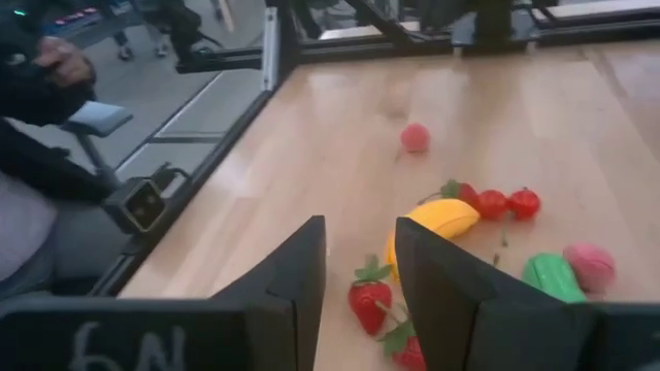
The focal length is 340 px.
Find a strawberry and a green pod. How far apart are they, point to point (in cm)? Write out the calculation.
Strawberry: pixel (369, 293), depth ≈ 23.7 cm
Green pod: pixel (549, 274), depth ≈ 22.5 cm
Offset in the image plane ≈ 12.1 cm
Depth offset = 23.7 - 22.5 = 1.2 cm
Straight-line distance = √(offset in the image plane² + depth offset²) = √(12.1² + 1.2²) = 12.2 cm
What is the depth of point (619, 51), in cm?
47.9
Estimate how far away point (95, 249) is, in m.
0.677
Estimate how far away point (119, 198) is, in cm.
33.2
